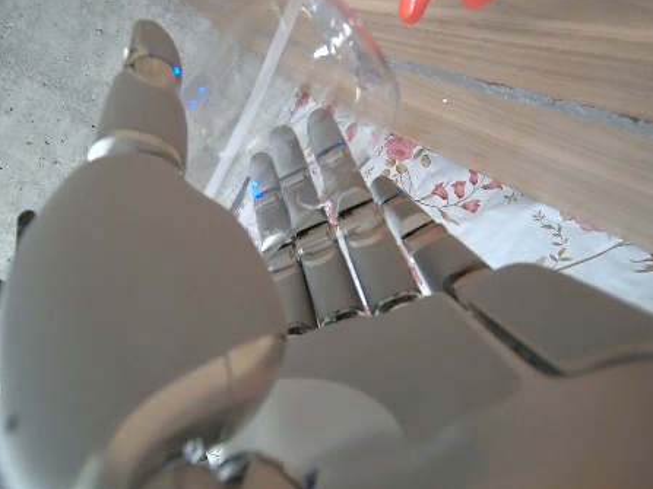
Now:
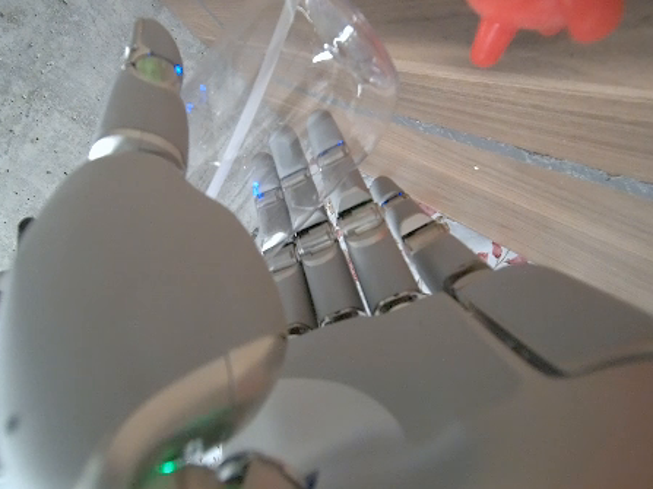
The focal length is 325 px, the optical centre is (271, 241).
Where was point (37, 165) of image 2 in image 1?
[16, 137]
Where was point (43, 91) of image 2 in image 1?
[7, 57]
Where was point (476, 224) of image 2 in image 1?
[454, 154]
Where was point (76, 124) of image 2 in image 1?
[48, 90]
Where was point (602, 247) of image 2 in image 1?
[559, 166]
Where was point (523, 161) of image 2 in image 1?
[483, 91]
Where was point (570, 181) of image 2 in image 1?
[524, 108]
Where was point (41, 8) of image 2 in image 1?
out of view
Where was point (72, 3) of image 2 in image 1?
out of view
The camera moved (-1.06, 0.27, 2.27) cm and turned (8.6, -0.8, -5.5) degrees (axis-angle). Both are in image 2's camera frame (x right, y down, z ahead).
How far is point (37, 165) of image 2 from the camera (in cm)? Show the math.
In image 1: (16, 137)
Lens distortion: small, but non-square pixels can throw off triangulation
Depth ~ 65.3 cm
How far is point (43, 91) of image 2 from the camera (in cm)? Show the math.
In image 1: (7, 57)
Lens distortion: small, but non-square pixels can throw off triangulation
Depth ~ 60.4 cm
